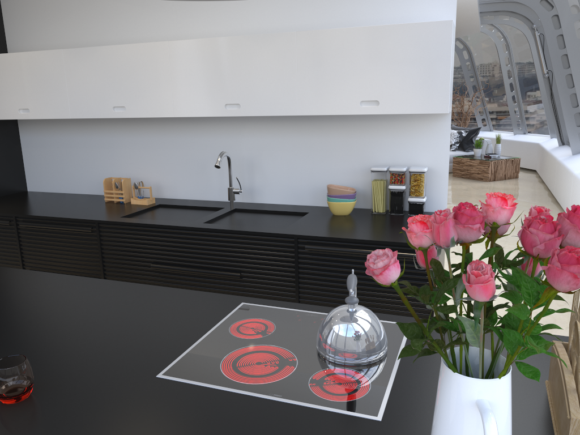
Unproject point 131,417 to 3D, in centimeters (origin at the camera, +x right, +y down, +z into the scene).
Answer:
(-39, 50, 125)

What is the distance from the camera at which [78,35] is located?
411 cm

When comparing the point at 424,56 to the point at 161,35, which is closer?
the point at 424,56

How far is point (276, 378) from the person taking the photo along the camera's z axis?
4.60ft

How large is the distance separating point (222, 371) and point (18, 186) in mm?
3951

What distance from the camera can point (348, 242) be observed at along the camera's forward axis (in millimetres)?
2825

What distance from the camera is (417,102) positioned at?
2972 millimetres

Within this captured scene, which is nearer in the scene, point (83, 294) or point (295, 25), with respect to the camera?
point (83, 294)

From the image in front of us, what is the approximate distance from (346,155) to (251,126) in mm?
756

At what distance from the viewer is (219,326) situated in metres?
1.73

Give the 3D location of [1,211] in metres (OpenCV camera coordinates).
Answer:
(-2.16, -0.04, 3.77)

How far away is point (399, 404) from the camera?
1270 millimetres

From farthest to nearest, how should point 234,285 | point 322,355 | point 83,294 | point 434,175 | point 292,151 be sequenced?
1. point 292,151
2. point 434,175
3. point 234,285
4. point 83,294
5. point 322,355

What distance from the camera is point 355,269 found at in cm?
284

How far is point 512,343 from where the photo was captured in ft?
2.74

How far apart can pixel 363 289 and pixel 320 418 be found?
1.67m

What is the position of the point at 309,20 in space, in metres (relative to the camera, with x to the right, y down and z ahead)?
(0.13, -1.35, 3.43)

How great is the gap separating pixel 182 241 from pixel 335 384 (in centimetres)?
204

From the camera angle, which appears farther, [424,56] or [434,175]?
[434,175]

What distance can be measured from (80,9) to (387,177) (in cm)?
281

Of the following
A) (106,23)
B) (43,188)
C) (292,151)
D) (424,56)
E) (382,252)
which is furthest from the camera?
(43,188)

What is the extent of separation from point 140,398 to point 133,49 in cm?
288

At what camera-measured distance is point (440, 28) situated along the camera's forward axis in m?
2.84
